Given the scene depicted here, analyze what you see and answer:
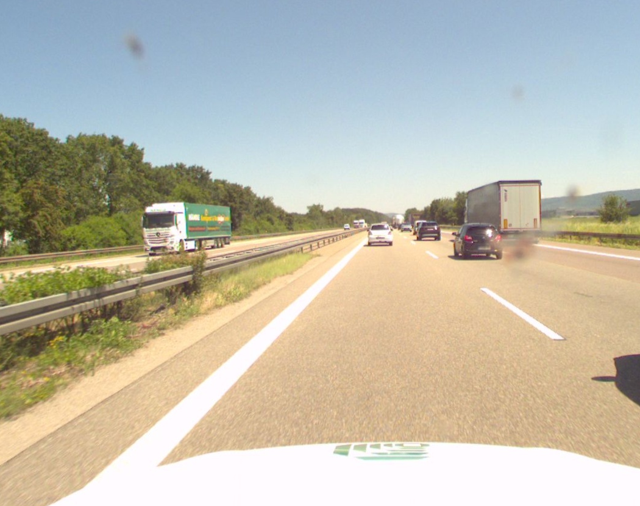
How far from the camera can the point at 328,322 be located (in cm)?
927

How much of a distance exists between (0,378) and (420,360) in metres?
4.43

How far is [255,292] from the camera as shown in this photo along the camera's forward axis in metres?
14.0

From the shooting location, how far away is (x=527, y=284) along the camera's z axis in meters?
13.9

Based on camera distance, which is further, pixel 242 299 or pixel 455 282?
pixel 455 282

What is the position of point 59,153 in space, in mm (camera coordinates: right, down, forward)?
(-28107, -10939, 67164)

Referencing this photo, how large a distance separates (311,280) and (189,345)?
8526mm

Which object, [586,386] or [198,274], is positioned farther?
[198,274]

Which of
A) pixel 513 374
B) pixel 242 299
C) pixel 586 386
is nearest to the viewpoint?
pixel 586 386

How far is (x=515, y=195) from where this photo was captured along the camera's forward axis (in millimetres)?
34039

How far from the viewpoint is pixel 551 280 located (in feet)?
48.0

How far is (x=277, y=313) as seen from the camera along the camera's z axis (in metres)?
10.4

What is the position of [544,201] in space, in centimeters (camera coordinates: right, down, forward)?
(1351, -306, 3398)

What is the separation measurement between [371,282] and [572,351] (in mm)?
8778

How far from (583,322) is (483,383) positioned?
152 inches

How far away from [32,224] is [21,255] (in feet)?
8.01

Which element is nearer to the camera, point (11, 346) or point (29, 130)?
point (11, 346)

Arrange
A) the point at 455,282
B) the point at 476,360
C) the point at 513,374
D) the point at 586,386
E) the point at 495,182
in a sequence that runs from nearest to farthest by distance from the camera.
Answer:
the point at 586,386 → the point at 513,374 → the point at 476,360 → the point at 455,282 → the point at 495,182

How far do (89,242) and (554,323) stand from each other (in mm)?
49126

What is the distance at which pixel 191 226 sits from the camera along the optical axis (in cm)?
4852

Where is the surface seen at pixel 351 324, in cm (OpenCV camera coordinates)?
(53, 105, 906)

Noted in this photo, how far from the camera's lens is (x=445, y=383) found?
558cm

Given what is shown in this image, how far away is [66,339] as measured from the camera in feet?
26.4
